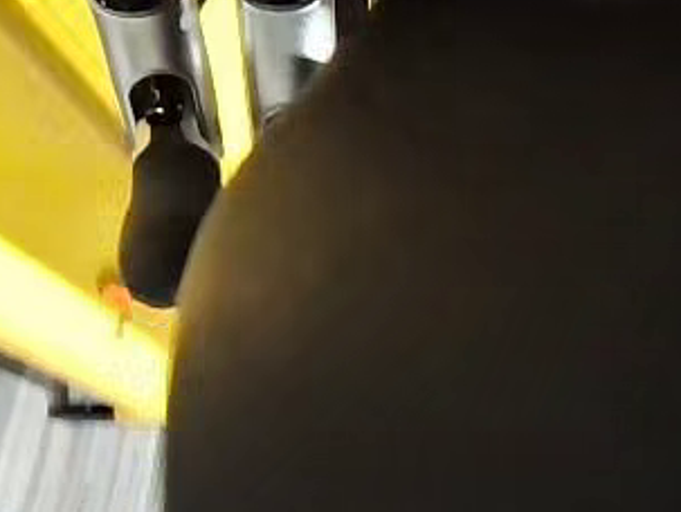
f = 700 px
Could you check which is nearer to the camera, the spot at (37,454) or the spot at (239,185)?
spot at (239,185)
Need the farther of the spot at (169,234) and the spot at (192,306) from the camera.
spot at (169,234)
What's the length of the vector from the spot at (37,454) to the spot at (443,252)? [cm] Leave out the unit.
85.8
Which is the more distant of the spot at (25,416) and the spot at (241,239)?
spot at (25,416)
